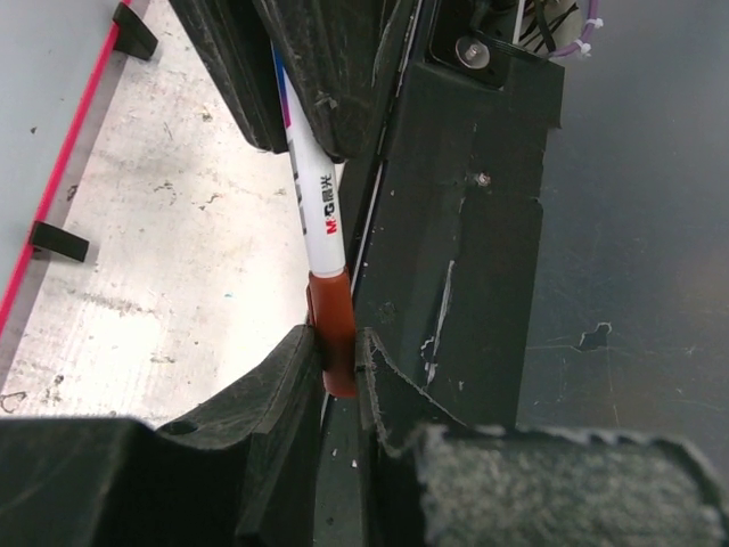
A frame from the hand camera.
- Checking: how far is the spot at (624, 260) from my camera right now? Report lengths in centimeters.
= 41.0
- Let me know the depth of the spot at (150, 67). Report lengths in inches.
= 12.6
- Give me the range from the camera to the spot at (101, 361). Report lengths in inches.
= 10.8
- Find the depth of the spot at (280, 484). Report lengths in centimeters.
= 7.8
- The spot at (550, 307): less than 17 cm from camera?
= No
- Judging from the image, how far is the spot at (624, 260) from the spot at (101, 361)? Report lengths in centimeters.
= 39.4
